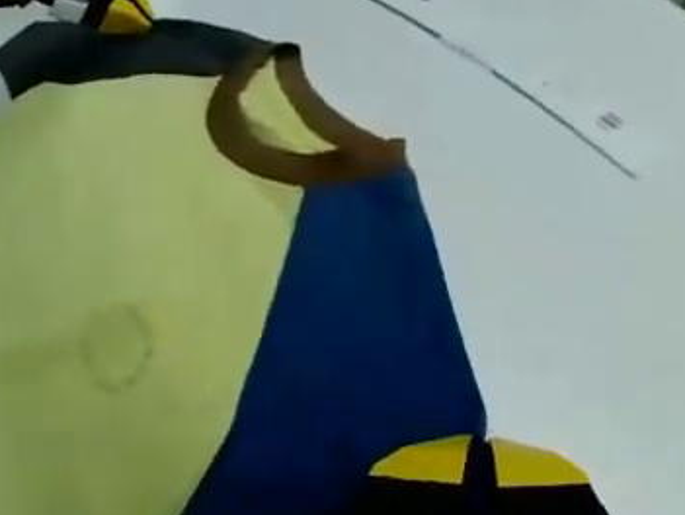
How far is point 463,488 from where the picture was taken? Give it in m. 0.08 meters
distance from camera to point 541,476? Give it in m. 0.08 meters
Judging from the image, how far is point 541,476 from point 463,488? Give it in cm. 2 centimeters
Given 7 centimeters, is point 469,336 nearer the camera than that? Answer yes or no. no
